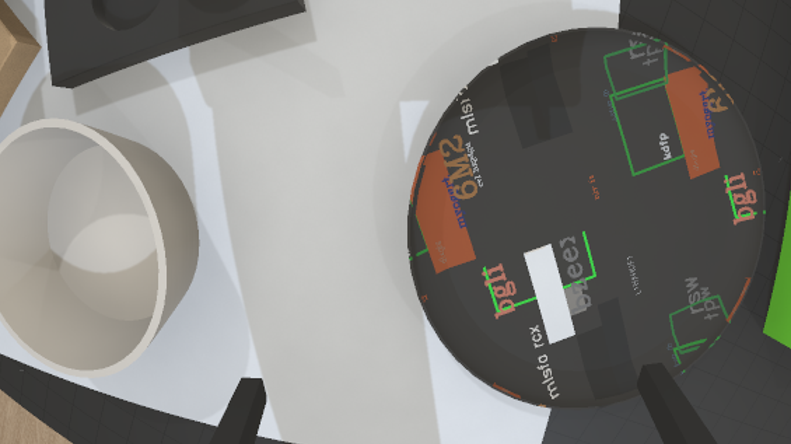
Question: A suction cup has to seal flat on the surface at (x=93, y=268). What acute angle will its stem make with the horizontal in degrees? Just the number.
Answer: 90

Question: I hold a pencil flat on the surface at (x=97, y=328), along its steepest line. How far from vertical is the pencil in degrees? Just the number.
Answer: 10

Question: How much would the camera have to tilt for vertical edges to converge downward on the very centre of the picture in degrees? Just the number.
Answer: 9

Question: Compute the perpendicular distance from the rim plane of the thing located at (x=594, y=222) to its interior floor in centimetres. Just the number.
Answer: 1.1

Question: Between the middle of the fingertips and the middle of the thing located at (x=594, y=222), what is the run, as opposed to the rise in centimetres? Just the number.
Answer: 7.1

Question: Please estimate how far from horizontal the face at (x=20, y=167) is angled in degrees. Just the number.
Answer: 81

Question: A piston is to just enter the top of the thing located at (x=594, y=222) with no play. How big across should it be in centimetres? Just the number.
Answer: 15.6

